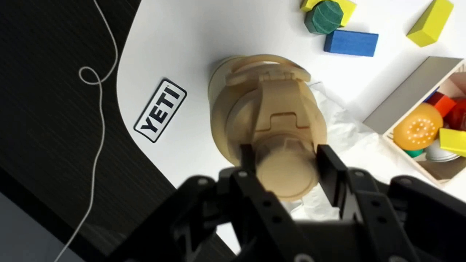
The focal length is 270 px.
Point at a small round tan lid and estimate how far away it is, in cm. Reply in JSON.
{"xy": [285, 157], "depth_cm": 15.7}
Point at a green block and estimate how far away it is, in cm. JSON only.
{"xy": [322, 21], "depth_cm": 33.6}
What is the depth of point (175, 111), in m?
0.42
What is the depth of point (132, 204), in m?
1.40
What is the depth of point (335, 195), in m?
0.14
